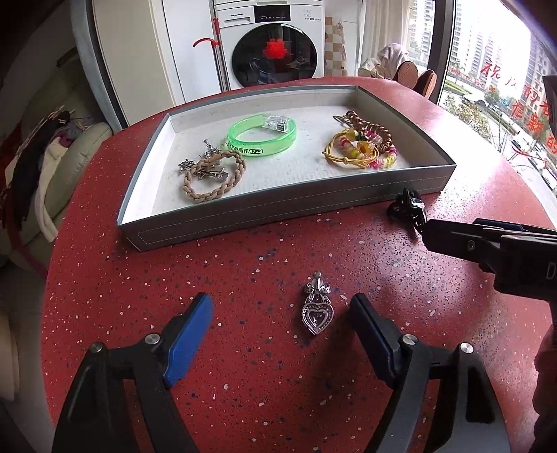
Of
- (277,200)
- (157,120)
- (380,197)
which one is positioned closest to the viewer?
(277,200)

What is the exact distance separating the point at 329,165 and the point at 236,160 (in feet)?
0.278

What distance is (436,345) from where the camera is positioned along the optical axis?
0.320ft

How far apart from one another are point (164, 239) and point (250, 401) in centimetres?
12.3

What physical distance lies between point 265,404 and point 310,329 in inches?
1.99

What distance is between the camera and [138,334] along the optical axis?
11.3cm

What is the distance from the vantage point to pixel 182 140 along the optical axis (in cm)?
24.0

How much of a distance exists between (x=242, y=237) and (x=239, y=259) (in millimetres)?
17

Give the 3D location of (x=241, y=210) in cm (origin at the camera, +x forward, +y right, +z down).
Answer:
(13.7, -2.6, -1.8)

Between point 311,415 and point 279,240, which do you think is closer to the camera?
point 311,415

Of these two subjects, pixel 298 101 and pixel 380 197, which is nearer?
pixel 380 197

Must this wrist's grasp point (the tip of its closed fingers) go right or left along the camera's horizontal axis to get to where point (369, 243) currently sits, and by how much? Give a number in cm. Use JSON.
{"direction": "right", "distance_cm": 6.3}

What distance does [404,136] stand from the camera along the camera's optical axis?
20.1 cm

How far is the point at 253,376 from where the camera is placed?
0.100 m

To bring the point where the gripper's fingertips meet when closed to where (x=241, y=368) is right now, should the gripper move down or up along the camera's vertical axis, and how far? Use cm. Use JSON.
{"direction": "down", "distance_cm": 3.8}

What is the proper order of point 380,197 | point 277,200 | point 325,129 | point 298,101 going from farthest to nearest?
point 298,101 > point 325,129 > point 380,197 > point 277,200

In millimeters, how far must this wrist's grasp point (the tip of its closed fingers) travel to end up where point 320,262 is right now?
33

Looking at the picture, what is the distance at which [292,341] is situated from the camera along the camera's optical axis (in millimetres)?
110

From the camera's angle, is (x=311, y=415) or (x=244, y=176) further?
(x=244, y=176)

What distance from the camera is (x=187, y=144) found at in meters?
0.230

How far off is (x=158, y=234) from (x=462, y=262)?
9.24 inches

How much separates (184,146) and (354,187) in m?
0.206

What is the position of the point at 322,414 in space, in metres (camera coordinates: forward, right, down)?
(0.085, 0.022, 0.094)

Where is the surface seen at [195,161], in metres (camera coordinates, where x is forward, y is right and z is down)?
(0.205, -0.090, -0.081)

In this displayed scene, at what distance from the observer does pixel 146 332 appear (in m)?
0.114

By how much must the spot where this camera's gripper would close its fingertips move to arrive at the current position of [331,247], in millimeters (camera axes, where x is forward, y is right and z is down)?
(13, 34, -28)

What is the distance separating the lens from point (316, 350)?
0.350 feet
